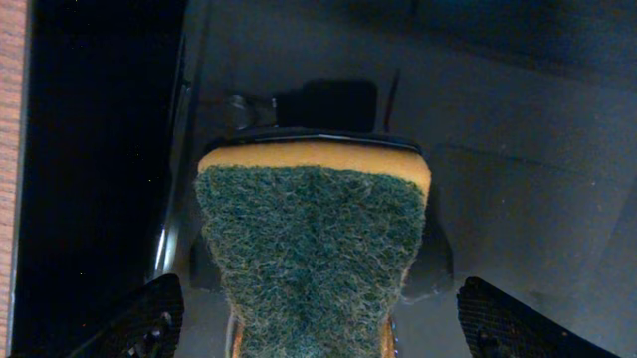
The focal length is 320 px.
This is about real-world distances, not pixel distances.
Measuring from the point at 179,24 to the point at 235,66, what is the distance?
18mm

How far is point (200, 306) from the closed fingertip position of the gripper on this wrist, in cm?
4.1

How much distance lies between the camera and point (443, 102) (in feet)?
0.312

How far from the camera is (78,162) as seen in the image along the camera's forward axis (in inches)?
2.51

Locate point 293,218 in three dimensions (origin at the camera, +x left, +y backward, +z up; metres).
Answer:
(0.006, -0.076, -0.009)

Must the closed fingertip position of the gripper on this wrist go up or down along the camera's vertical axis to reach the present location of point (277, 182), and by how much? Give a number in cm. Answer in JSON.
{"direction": "up", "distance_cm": 3.3}

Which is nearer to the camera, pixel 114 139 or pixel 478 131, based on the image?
pixel 114 139

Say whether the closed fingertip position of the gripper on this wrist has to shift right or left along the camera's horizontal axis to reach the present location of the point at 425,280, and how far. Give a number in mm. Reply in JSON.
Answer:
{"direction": "right", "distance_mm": 36}

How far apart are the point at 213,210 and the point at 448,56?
77mm

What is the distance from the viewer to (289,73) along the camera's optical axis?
94 mm

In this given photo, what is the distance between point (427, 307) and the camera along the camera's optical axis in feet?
0.354

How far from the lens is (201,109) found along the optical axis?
9.5cm

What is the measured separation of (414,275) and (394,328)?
20 millimetres

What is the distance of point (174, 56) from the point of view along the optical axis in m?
0.088

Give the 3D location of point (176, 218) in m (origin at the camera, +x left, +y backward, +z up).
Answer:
(0.045, -0.101, -0.012)

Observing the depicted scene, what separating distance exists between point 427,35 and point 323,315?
0.082 metres

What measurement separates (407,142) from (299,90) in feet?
0.118

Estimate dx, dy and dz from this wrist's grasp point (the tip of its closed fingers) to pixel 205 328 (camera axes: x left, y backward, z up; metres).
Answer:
(0.038, -0.013, -0.017)

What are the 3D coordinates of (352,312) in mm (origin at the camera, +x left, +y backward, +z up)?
(-8, -79, -33)

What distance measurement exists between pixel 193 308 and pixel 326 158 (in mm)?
73

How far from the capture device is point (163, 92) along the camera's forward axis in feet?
0.285

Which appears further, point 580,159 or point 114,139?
point 580,159

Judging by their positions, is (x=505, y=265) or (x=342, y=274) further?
(x=505, y=265)

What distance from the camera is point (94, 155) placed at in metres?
0.067

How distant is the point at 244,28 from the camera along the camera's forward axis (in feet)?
0.298
